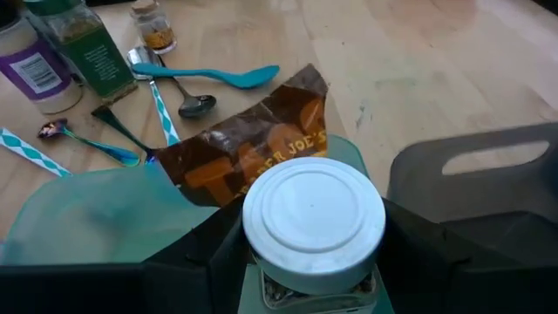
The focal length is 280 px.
- From the camera's view, which of the two is not the rightmost: the brown snack pouch or the white lid?
- the brown snack pouch
- Of left or right, which half of the picture lacks the green-lidded jar?
- right
- Sweeping a ruler's edge top-to-bottom across the picture, which object does it meet first, the green-lidded jar or the brown snack pouch?
- the green-lidded jar
- If the image's left-right axis were reversed, which side of the green-lidded jar would the white lid be on: right or left?
- left
- First claim: the green-lidded jar is not nearer the camera than the brown snack pouch. Second claim: the brown snack pouch is not nearer the camera than the green-lidded jar. Which is accurate, the second claim or the first claim?
- the first claim
- Does reaching the brown snack pouch with the camera take a longer move than reaching the green-lidded jar?
- no
